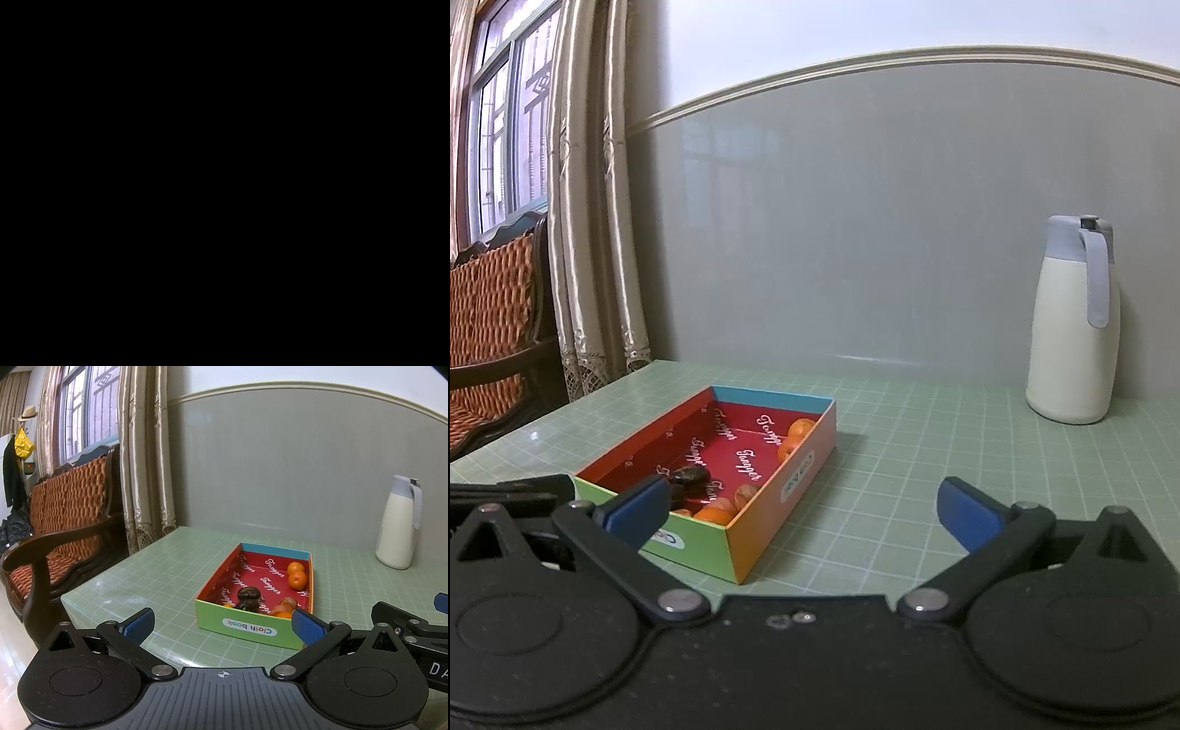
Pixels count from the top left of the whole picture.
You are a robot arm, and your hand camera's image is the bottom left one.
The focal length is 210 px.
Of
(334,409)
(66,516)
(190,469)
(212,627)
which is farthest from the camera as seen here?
(66,516)

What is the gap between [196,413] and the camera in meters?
0.652

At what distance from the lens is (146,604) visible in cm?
36.3

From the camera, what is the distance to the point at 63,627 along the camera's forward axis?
0.073m

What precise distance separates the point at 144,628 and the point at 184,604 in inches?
10.44

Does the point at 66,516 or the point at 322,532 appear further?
the point at 66,516

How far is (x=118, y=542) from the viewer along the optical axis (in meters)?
0.814

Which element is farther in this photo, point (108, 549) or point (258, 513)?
point (108, 549)

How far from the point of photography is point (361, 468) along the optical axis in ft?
1.663

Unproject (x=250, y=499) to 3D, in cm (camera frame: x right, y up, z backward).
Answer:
(9.3, 21.1, -71.0)

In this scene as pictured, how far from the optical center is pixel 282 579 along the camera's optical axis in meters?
0.442

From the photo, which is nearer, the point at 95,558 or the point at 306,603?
the point at 306,603

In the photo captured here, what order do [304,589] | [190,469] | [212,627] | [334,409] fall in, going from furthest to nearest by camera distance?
[190,469], [334,409], [304,589], [212,627]

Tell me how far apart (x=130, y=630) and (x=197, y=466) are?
75.7cm

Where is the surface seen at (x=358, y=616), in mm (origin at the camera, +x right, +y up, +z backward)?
(248, -104, -318)

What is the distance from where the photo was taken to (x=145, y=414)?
0.611 m

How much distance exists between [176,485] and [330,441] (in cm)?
60.2

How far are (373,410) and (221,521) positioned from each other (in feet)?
2.292

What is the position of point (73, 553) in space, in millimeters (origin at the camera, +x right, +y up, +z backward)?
(-824, 33, -931)

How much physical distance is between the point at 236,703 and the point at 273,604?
0.333 m

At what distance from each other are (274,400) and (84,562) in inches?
36.74

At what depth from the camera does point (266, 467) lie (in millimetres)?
642

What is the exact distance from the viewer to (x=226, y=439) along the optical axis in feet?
2.154
